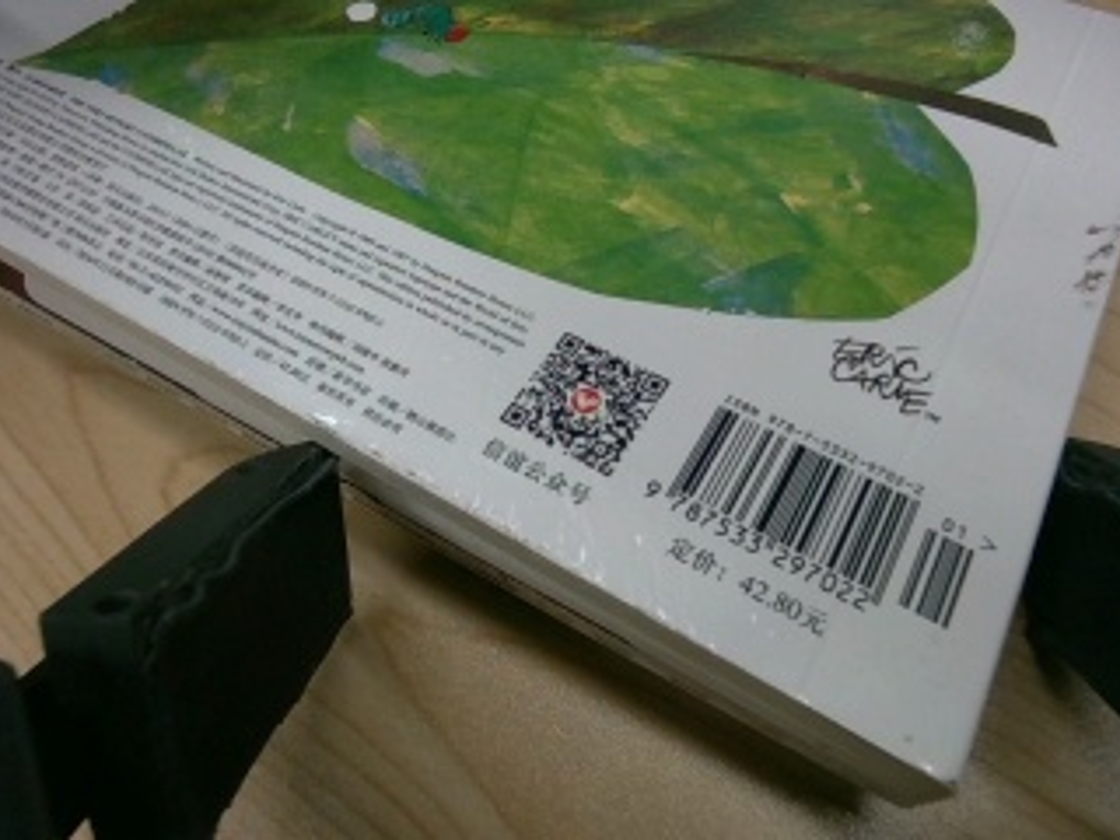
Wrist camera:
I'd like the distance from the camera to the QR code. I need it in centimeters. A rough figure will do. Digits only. 8
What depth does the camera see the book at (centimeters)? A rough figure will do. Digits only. 9
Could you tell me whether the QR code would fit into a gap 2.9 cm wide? Yes
